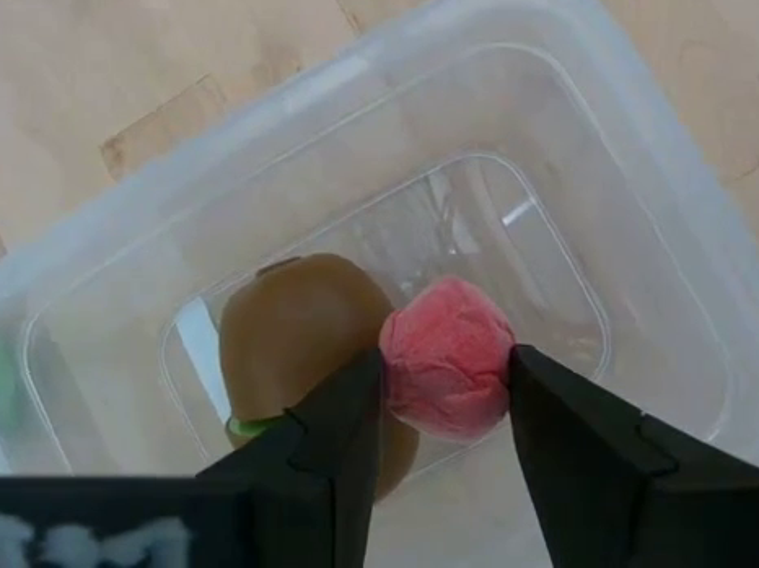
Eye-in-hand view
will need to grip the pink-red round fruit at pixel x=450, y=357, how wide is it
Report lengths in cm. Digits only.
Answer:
2.4
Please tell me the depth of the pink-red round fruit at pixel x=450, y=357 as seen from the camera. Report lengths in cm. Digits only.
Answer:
9.7
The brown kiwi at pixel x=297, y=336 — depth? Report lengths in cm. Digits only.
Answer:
11.7
